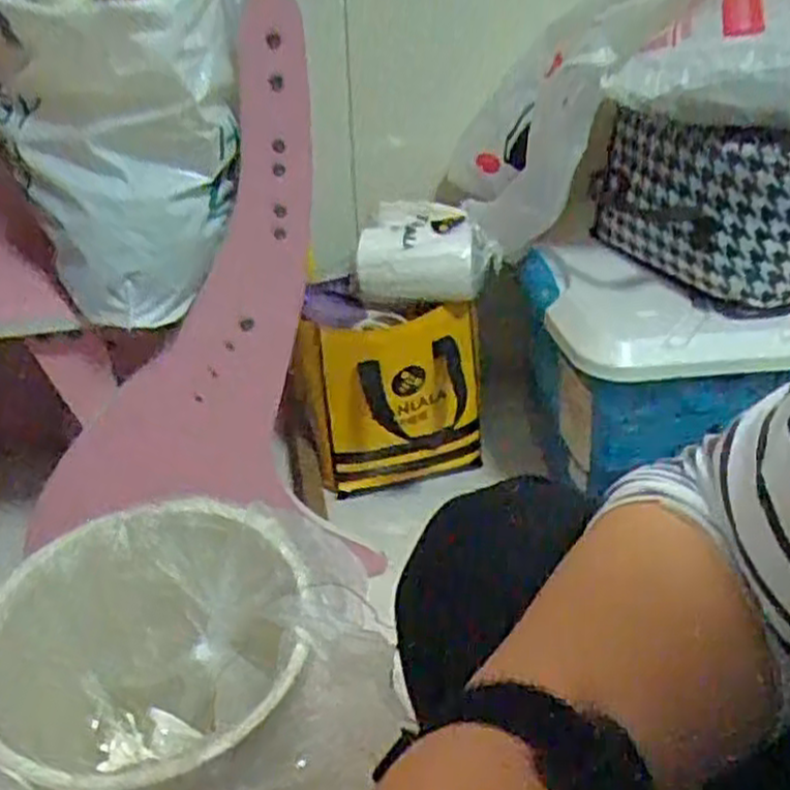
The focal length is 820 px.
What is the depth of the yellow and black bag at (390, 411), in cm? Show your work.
Edge pixels: (472, 303), (329, 489)
True size ≈ 29.5 cm
Size in pixels = √((472 − 329)² + (489 − 303)²) = 235 px
Distance from the camera = focal length × true size / size in pixels = 820 × 29.5 / 235 = 102.9 cm
